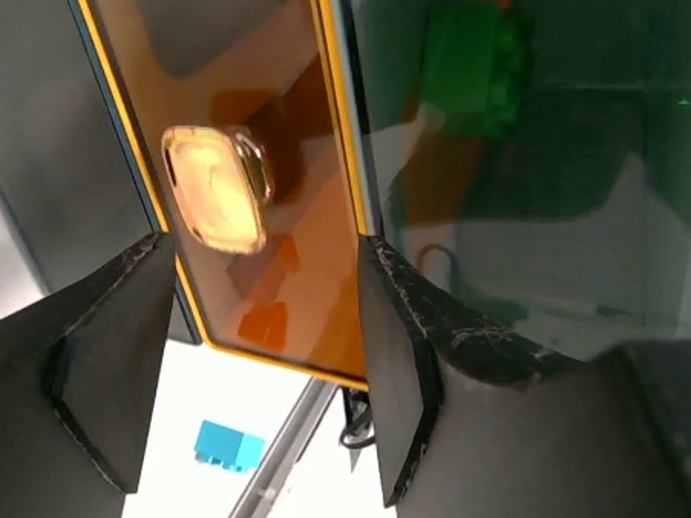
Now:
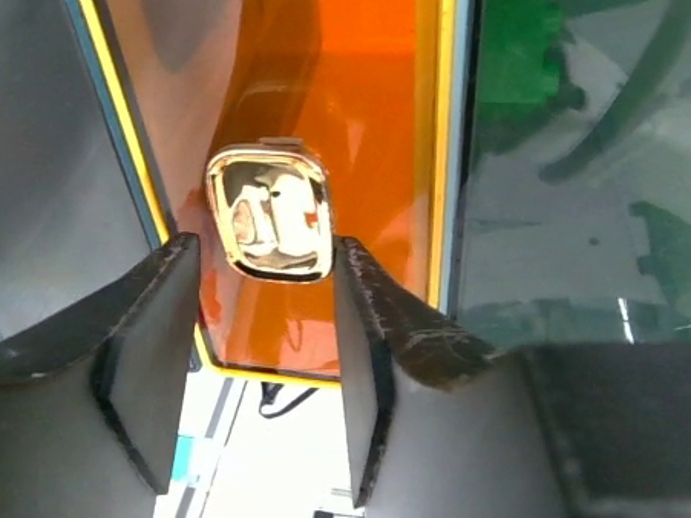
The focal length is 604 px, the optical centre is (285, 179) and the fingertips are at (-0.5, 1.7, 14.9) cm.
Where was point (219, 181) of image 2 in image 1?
[171, 160]
